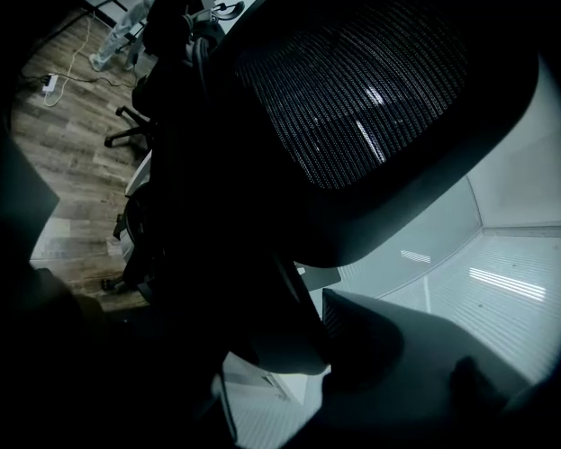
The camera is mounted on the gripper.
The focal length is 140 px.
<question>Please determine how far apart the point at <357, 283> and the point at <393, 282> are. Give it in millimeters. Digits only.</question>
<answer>261</answer>
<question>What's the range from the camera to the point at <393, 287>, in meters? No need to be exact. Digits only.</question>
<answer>0.72</answer>
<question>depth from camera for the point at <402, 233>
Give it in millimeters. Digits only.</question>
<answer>733</answer>
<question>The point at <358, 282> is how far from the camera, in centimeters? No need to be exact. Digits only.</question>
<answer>79</answer>
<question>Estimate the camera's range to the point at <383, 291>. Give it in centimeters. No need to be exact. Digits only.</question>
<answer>73</answer>
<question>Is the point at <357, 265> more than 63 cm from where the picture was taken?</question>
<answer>Yep.</answer>
